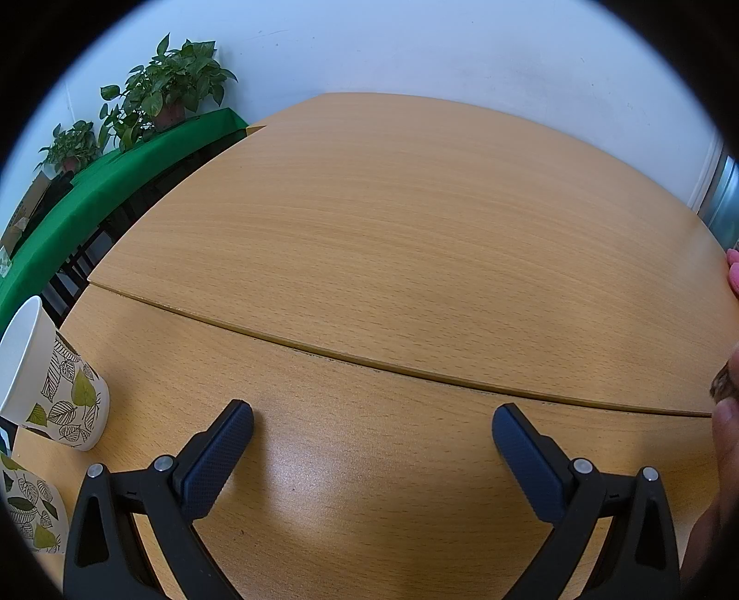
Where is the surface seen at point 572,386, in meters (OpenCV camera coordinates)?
(0.107, 0.036, 0.122)

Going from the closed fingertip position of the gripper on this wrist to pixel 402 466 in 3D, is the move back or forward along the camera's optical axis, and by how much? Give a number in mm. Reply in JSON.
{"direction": "back", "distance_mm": 24}

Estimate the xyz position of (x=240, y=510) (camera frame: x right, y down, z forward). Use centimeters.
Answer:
(-5.6, 8.2, 9.2)

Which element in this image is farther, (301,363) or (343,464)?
(301,363)

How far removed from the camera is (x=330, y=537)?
0.288ft

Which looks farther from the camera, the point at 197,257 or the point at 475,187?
the point at 475,187

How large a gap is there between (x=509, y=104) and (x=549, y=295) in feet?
2.439

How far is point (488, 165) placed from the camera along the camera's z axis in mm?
279

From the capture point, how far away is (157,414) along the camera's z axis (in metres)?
0.115

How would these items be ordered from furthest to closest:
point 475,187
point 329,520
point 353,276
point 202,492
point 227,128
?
point 227,128 → point 475,187 → point 353,276 → point 329,520 → point 202,492

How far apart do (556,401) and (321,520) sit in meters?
0.124

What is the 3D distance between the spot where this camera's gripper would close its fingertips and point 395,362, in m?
0.019

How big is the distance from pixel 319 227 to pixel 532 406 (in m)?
0.178

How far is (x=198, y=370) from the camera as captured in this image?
0.431 feet

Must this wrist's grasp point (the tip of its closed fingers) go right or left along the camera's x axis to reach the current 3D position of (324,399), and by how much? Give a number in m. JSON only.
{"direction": "left", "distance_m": 0.021}

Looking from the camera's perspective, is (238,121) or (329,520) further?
(238,121)

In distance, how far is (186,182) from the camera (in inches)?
10.52

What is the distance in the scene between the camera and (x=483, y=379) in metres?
0.128

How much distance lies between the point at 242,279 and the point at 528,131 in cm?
62.8

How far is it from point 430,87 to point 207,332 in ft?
2.670

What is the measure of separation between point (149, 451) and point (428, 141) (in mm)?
421

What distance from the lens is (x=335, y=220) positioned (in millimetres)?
202

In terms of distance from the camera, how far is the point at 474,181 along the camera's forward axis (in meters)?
0.248

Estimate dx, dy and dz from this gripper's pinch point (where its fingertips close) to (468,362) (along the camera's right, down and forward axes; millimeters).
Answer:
(48, -14, 3)

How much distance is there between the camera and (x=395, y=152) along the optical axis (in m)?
0.288

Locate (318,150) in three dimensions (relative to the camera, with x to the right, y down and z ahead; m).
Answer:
(-0.064, -0.202, 0.293)

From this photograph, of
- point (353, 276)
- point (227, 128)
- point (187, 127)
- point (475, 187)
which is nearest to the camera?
point (353, 276)
